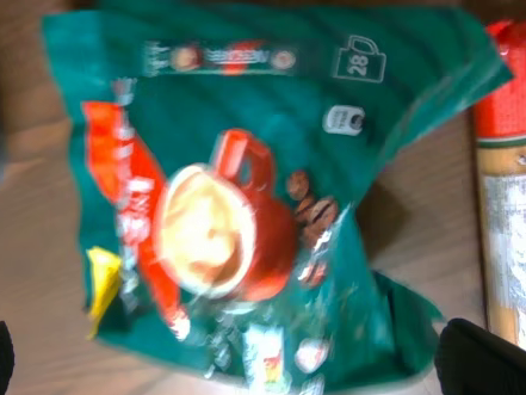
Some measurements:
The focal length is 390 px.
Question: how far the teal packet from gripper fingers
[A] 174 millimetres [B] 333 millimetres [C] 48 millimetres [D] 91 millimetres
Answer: D

